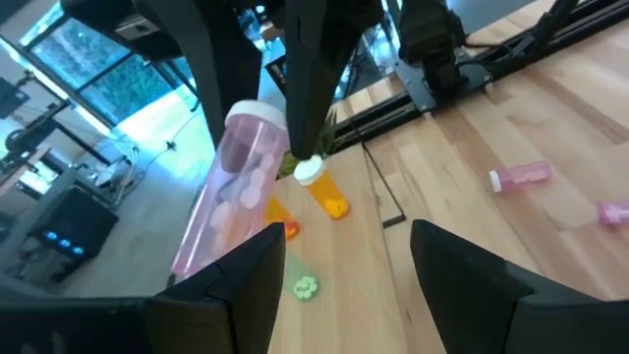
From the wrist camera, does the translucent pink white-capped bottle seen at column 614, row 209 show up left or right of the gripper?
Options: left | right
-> right
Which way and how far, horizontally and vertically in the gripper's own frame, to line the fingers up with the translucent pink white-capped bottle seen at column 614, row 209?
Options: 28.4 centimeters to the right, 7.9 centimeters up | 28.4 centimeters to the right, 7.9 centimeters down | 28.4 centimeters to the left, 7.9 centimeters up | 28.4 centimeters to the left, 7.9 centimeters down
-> 28.4 centimeters to the right, 7.9 centimeters down
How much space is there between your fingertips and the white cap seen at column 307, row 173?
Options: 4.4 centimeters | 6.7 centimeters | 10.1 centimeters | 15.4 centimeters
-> 15.4 centimeters
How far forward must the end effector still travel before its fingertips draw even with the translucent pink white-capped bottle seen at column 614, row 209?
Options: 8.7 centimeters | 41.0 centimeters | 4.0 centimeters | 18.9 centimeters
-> 18.9 centimeters
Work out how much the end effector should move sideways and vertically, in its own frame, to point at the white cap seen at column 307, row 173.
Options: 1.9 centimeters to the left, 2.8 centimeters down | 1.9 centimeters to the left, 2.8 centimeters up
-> 1.9 centimeters to the left, 2.8 centimeters down
